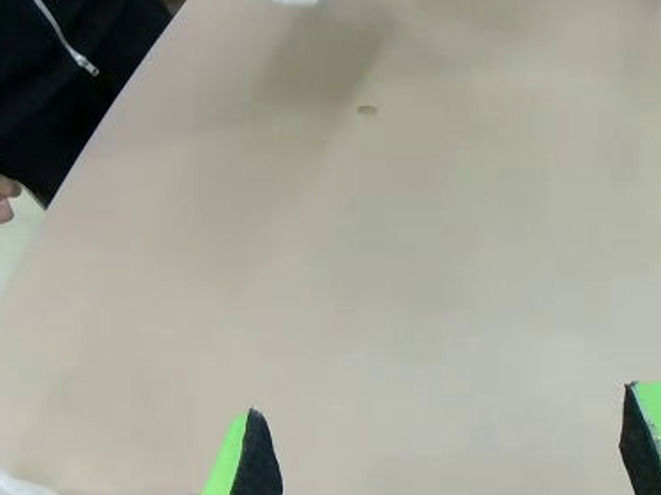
1. What's the range from the camera to the spot at pixel x=472, y=281 in mm?
480 mm.
2. Looking at this photo, what's the depth of the spot at pixel x=534, y=23 in mm?
543 mm.
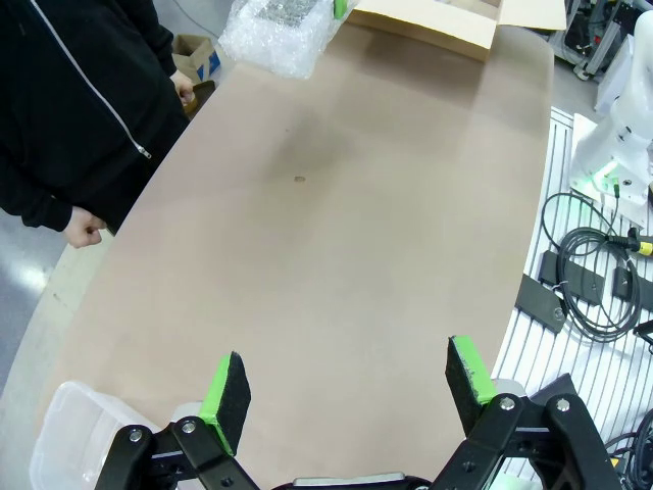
3. What's the range from the camera to the spot at pixel x=253, y=49 in mm?
274 mm.
4. Looking at this photo, what's the depth of the spot at pixel x=228, y=157 in mm?
571 mm.
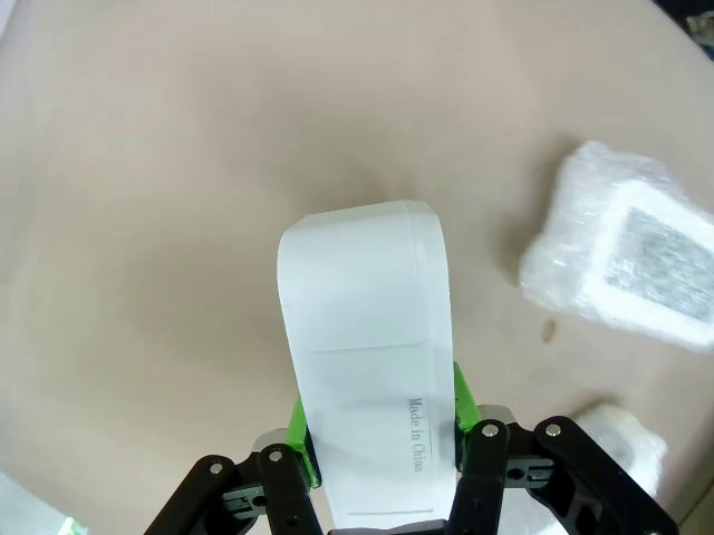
5. What's the range from the camera to the spot at pixel x=607, y=39 in mm?
178 mm.
6. Looking at this photo, what's the depth of the spot at pixel x=544, y=475 in mm?
96 mm.
